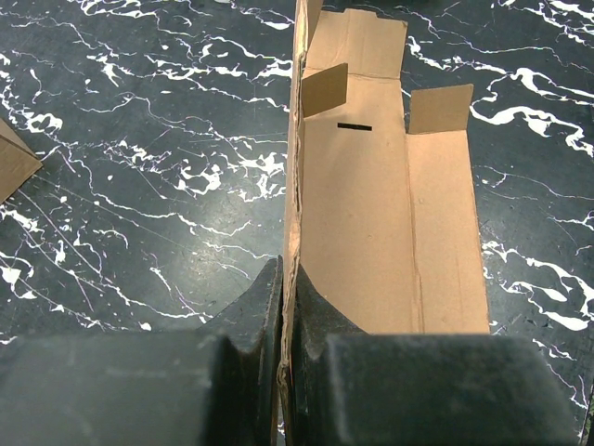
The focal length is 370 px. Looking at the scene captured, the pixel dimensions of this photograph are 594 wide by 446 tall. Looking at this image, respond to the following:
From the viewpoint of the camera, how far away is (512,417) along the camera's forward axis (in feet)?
0.096

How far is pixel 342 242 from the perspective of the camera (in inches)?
10.91

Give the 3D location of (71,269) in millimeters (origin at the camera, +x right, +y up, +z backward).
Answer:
(-192, -39, -316)

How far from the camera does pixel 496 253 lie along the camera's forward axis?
27.1 centimetres

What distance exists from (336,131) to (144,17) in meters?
0.273

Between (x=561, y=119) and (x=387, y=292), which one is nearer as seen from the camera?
(x=387, y=292)

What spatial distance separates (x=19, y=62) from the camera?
0.409 metres

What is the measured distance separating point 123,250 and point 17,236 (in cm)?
11.2

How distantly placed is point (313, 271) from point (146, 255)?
0.146 metres

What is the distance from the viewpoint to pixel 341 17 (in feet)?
1.016

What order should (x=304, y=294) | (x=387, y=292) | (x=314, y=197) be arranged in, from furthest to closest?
(x=314, y=197)
(x=387, y=292)
(x=304, y=294)

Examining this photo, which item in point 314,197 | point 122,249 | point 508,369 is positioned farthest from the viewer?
point 122,249

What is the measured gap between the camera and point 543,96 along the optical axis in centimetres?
30.6

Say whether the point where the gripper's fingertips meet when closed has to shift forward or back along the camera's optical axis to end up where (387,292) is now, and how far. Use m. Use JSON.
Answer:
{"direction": "forward", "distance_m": 0.116}

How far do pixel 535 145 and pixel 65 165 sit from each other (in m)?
0.424

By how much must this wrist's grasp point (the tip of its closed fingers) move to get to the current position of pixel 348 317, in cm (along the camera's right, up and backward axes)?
(4.3, -4.7, -11.1)

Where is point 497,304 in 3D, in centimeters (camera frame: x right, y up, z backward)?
(14.9, -5.7, -26.0)

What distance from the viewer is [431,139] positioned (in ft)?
0.988

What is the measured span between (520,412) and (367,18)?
1.132ft

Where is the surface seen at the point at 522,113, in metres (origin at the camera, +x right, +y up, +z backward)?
(0.196, 0.094, -0.304)

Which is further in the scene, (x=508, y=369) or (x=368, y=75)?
(x=368, y=75)

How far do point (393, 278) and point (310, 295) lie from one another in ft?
0.585

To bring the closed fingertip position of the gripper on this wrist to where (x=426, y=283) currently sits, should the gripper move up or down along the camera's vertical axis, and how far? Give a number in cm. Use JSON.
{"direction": "down", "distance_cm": 2.4}

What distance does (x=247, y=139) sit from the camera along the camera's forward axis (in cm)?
33.3

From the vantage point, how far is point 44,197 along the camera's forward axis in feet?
1.129

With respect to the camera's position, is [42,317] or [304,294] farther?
[42,317]

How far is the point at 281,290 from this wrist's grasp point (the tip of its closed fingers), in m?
0.030
